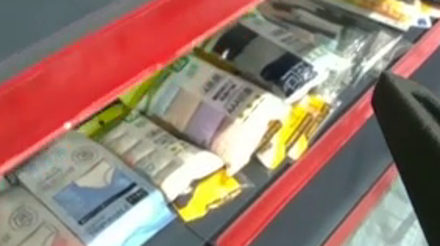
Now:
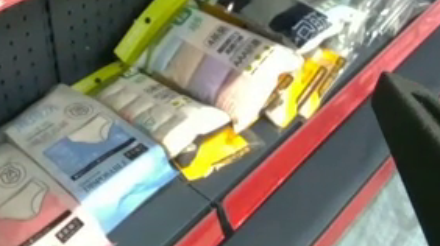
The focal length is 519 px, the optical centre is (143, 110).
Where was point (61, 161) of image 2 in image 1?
[69, 205]
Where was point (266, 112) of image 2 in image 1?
[257, 155]
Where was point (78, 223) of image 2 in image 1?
out of view
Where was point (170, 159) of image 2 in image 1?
[169, 202]
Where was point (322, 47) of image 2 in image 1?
[309, 94]
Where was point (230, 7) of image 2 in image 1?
[224, 54]
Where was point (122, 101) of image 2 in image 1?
[124, 146]
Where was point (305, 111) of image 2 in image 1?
[293, 153]
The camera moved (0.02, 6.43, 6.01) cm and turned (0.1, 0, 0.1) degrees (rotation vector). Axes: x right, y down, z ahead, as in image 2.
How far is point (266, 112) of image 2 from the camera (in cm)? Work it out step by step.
Match in image 1: (257, 155)
Lens distortion: small
Without the rotation = (257, 155) rotated by (-0.1, 0, -0.1) degrees = (257, 156)
Shift in y = 156 − 112 = 44 px
Pixels from centre = 156 − 110 = 46 px
Depth = (focal length × move down − pixels from centre × move ahead) ÷ shift = (519 × 6.43 − 46 × 6.01) ÷ 44 = (3337.17 − 276.46) ÷ 44 = 3060.71 ÷ 44 = 69.6 cm
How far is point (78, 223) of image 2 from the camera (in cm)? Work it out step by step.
Match in image 1: out of view, so can't triangulate
Depth by eye ≈ 54.6 cm
